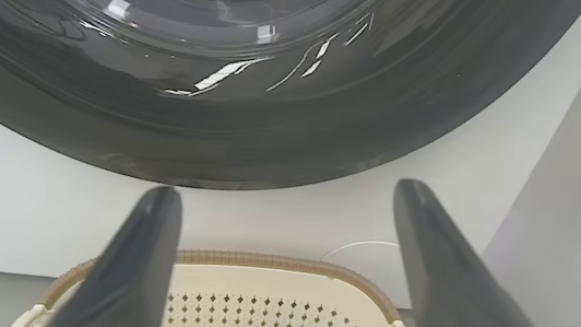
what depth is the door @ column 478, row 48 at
I'd estimate 12.3 inches.
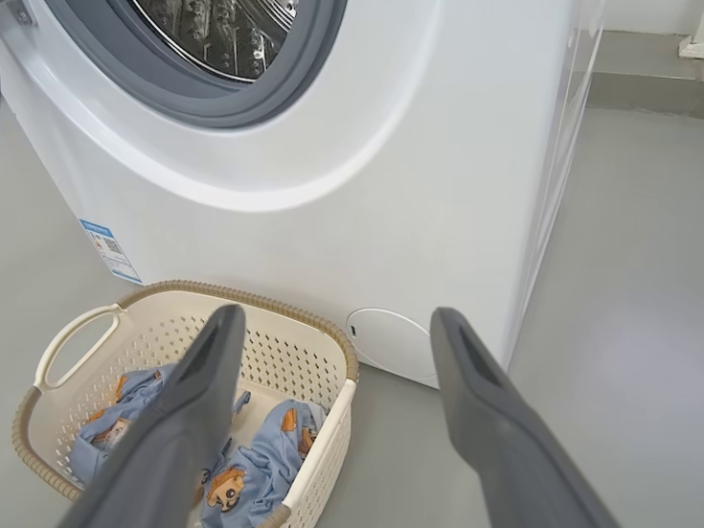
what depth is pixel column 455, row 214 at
I'd estimate 13.3 inches.
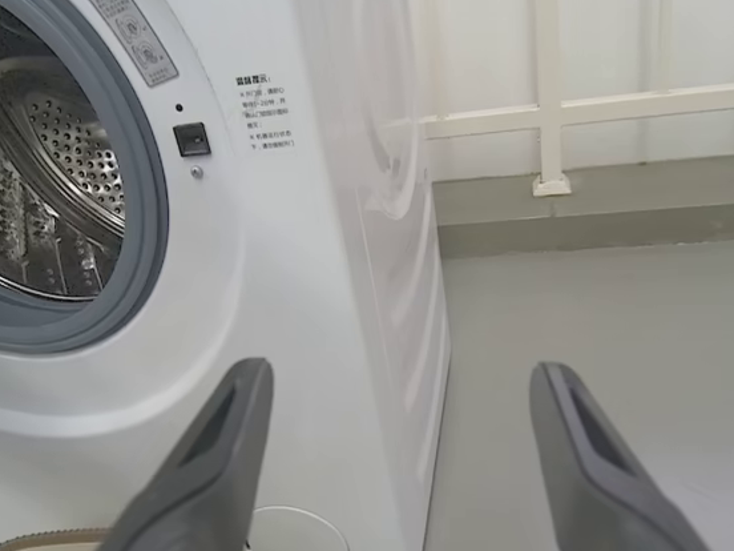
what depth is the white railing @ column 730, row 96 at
I'd estimate 41.8 inches.
